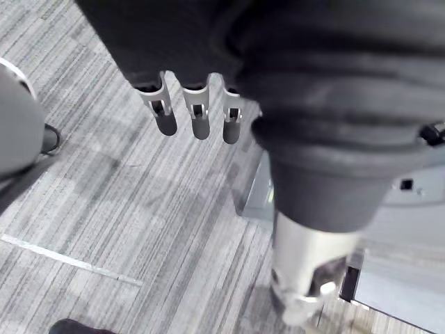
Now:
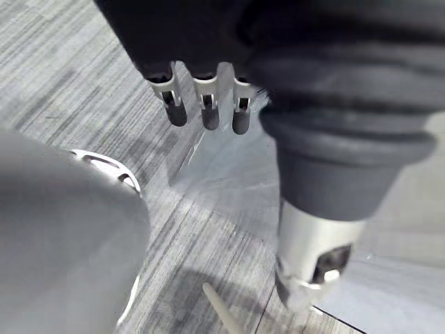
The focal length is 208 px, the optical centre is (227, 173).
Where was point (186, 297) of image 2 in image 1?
[260, 310]
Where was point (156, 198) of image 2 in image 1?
[227, 227]
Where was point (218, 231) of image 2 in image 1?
hidden
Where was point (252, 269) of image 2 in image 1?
hidden
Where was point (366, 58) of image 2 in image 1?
on the gripper
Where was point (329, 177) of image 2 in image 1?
on the gripper
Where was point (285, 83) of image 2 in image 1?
on the gripper
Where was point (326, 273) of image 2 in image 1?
on the gripper
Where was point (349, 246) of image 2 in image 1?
on the gripper
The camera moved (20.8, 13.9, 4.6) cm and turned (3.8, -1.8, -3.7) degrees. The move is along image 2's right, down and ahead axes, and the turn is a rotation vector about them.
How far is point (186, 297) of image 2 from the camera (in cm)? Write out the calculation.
Match in image 1: (260, 310)
Lens distortion: small
With the camera's turn undone = (260, 310) rotated by (-3.8, 1.8, 3.7) degrees = (259, 334)
Parallax in x = 259 - 186 = 73 px
Pixels from centre = 259 - 227 = 32 px
Depth = (focal length * move right - pixels from centre * move ahead) / parallax = (208 * 20.8 - 32 * 4.6) / 73 = (4326.4 - 147.2) / 73 = 4179.2 / 73 = 57.2 cm
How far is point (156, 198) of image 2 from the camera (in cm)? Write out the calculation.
Match in image 1: (227, 227)
Lens distortion: small
With the camera's turn undone = (227, 227) rotated by (-3.8, 1.8, 3.7) degrees = (230, 242)
Parallax in x = 230 - 156 = 74 px
Pixels from centre = 230 - 227 = 3 px
Depth = (focal length * move right - pixels from centre * move ahead) / parallax = (208 * 20.8 - 3 * 4.6) / 74 = (4326.4 - 13.8) / 74 = 4312.6 / 74 = 58.3 cm
